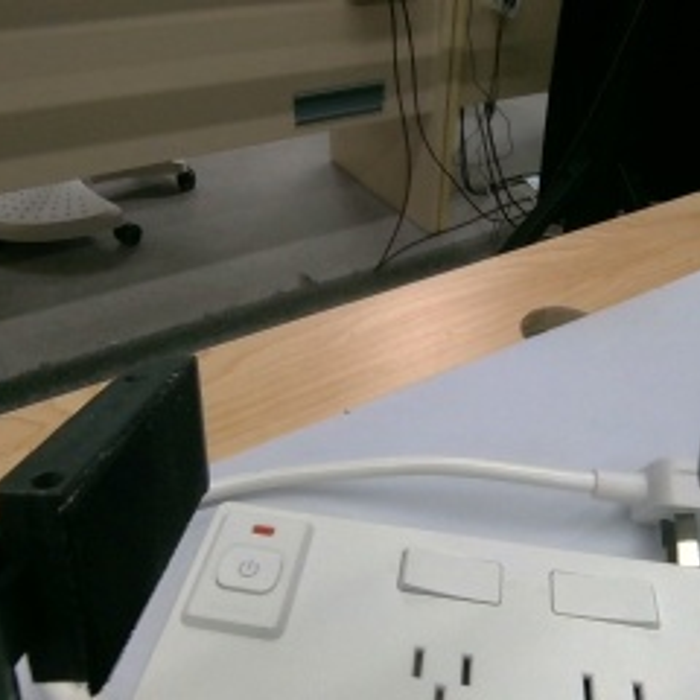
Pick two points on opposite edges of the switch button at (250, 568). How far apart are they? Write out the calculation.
Real span ≈ 1.7 cm
Opposite edges: (220, 563), (277, 574)
Apparent span = √((277 − 220)² + (574 − 563)²) = 58 px
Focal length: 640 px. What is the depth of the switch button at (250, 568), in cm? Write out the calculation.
Depth = focal length × real span / apparent span = 640 × 1.7 / 58 = 18.8 cm
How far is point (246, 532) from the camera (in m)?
0.19
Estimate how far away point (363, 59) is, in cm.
132.5
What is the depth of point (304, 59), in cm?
126.9
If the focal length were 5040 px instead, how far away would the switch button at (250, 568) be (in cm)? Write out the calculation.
Depth = focal length × real span / apparent span = 5040 × 1.7 / 58 = 147.7 cm
